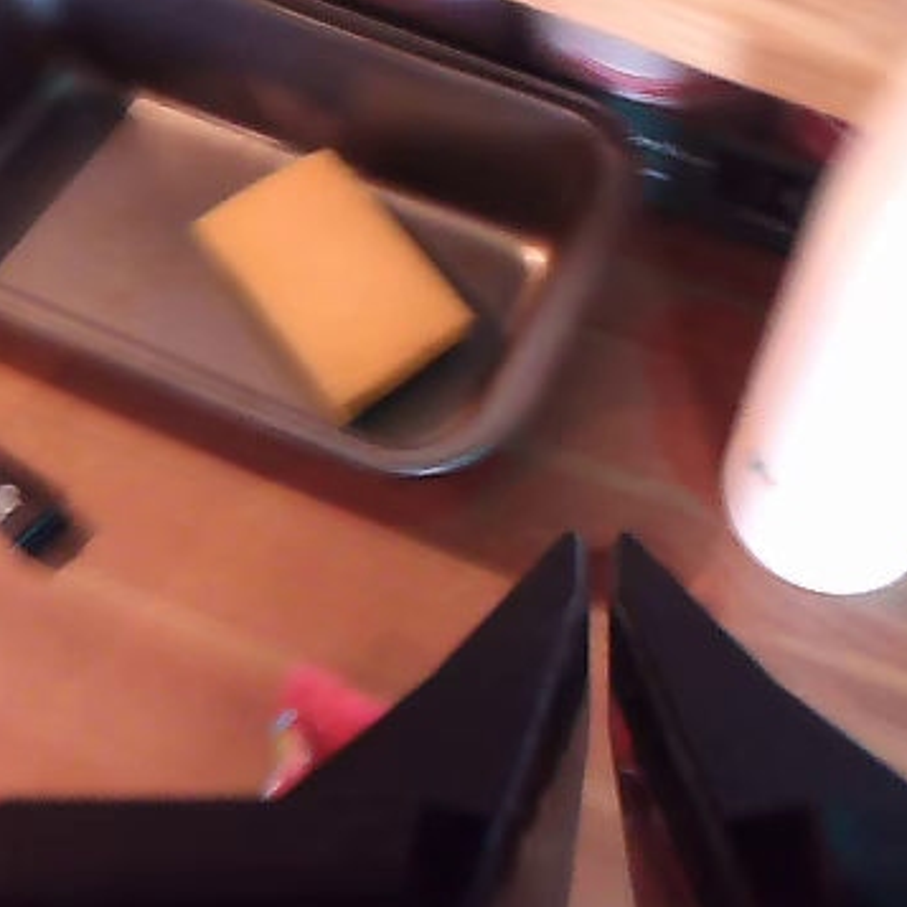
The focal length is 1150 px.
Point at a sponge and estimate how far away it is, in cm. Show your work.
Position in the image: (316, 252)
Edges: (267, 325), (400, 227)
Apparent span = √((400 - 267)² + (325 - 227)²) = 165 px
Physical span ≈ 5.9 cm
Distance = focal length · physical span / apparent span = 1150 · 5.9 / 165 = 41.1 cm
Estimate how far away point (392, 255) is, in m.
0.41
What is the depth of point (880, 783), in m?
0.08
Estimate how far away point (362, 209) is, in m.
0.42
